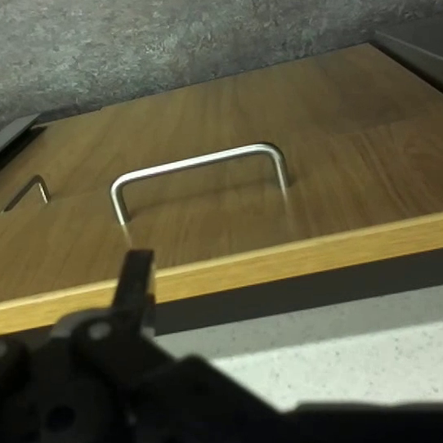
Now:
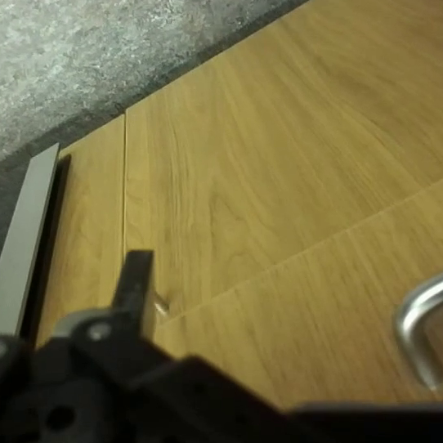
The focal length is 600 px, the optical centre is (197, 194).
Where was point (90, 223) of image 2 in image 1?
[34, 163]
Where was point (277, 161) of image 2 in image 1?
[170, 144]
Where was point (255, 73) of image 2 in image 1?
[197, 102]
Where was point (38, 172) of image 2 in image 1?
[17, 128]
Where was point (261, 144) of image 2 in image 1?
[168, 136]
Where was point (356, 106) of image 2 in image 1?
[236, 125]
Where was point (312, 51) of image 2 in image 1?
[238, 95]
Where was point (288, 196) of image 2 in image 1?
[161, 160]
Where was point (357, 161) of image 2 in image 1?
[212, 149]
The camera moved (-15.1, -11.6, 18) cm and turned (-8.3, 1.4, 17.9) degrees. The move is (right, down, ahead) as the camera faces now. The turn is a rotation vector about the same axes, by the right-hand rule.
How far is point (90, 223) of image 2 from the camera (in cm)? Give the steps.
In image 1: (34, 163)
Lens distortion: small
Without the rotation = (34, 163) rotated by (8.3, -1.4, -17.9) degrees = (1, 131)
Shift in y = 131 − 223 = -92 px
Pixels from centre = 131 − 194 = -63 px
Depth = (focal length × move down − pixels from centre × move ahead) / shift = (600 × (-11.6) − (-63) × 18) / (-92) = (-6960 − (-1134)) / (-92) = -5826 / (-92) = 63.3 cm
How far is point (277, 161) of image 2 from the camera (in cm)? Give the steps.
In image 1: (170, 144)
Lens distortion: small
Without the rotation = (170, 144) rotated by (8.3, -1.4, -17.9) degrees = (127, 69)
Shift in x = 127 − 277 = -150 px
Pixels from centre = 127 − 197 = -70 px
Depth = (focal length × move right − pixels from centre × move ahead) / shift = (600 × (-15.1) − (-70) × 18) / (-150) = (-9060 − (-1260)) / (-150) = -7800 / (-150) = 52.0 cm
